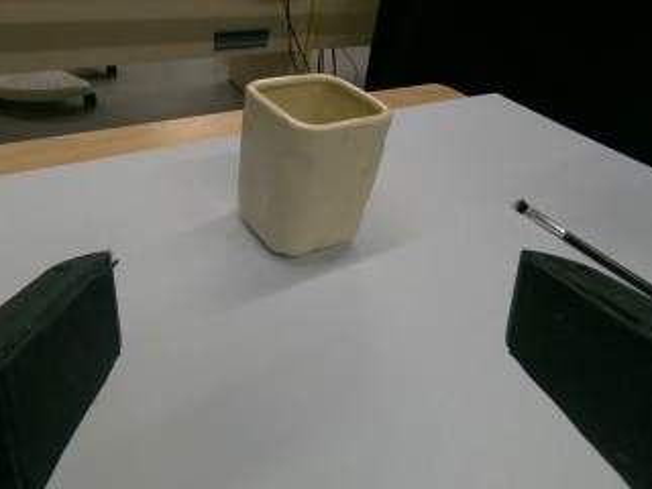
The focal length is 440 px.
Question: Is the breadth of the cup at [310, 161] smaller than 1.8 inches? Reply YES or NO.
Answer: NO

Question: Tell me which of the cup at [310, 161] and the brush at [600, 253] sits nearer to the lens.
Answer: cup

